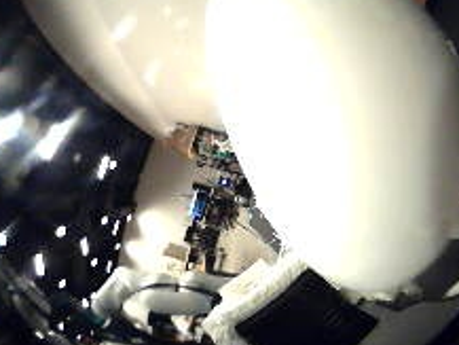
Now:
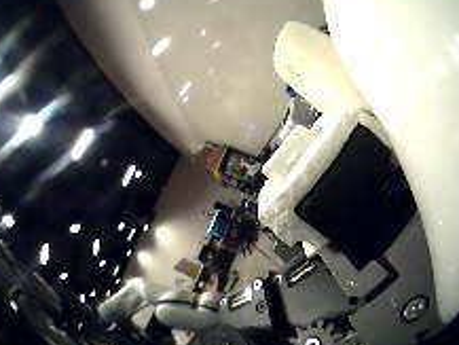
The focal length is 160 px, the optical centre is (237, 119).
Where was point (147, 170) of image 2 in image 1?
[121, 159]
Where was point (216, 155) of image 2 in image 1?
[188, 136]
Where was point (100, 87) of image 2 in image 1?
[64, 79]
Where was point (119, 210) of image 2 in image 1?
[100, 204]
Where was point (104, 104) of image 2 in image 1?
[70, 96]
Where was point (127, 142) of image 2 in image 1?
[98, 134]
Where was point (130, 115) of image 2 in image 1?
[97, 105]
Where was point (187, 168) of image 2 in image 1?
[161, 152]
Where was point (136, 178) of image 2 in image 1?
[111, 170]
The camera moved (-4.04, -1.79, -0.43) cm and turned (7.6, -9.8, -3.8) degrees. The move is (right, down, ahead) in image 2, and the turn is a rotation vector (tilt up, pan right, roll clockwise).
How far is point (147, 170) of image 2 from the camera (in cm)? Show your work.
Match in image 1: (121, 159)
Lens distortion: too large to triangulate
Depth by eye ~ 479.6 cm
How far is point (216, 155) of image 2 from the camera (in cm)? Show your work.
Match in image 1: (188, 136)
Lens distortion: small
Without the rotation = (188, 136) rotated by (-7.6, 9.8, 3.8) degrees = (214, 155)
Parallax in x = 214 - 216 = -2 px, too small to triangulate
Depth by eye ~ 259.9 cm
